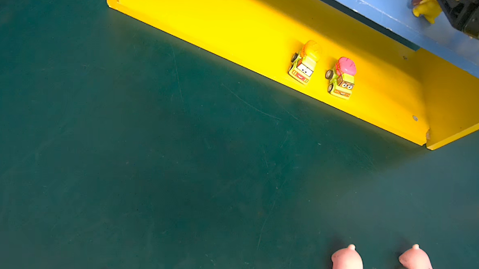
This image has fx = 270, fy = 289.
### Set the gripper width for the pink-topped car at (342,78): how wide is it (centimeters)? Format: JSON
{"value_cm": 3.9}

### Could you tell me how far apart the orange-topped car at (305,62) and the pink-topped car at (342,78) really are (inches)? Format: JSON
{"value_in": 2.2}

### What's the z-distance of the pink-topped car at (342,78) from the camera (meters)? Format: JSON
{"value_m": 0.362}

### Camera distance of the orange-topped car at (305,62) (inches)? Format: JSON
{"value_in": 13.7}

